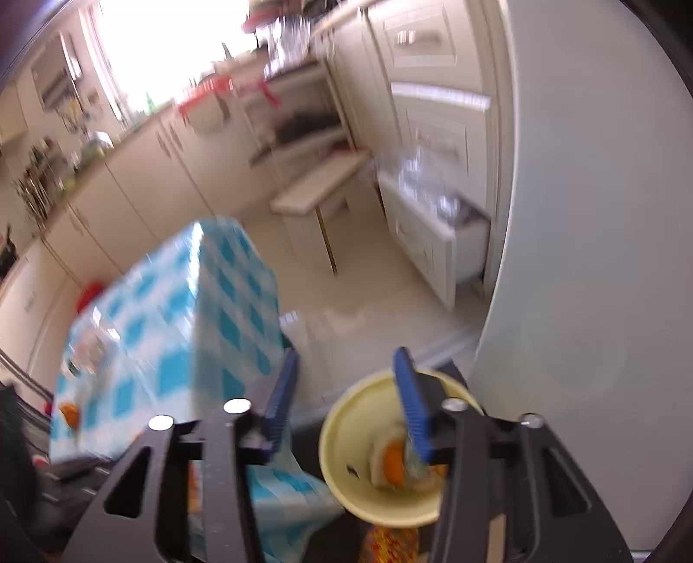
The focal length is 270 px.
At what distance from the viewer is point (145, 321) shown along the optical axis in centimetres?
31.6

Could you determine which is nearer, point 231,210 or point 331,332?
point 331,332

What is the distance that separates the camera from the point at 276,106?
0.74 metres

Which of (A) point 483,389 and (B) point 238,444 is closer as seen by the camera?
(B) point 238,444

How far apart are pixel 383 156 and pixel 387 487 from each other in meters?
0.73

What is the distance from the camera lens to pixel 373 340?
0.69 metres

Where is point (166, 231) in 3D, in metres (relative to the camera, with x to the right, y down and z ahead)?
(-0.973, -0.317, 1.178)

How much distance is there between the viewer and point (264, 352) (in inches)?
18.82

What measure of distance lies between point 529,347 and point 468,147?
0.34 metres

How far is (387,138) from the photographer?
67.7cm

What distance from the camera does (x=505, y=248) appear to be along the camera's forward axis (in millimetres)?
216

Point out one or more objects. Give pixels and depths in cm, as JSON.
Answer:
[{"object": "orange peel", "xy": [392, 466], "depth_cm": 42.2}]

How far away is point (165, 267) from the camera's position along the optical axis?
1.311 ft

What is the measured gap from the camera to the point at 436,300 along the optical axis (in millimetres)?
716

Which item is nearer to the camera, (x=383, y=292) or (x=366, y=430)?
(x=366, y=430)

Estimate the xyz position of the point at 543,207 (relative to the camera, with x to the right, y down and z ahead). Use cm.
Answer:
(14.2, -6.0, 14.7)

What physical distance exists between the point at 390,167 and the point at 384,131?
0.624ft

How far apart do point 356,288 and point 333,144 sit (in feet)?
2.00
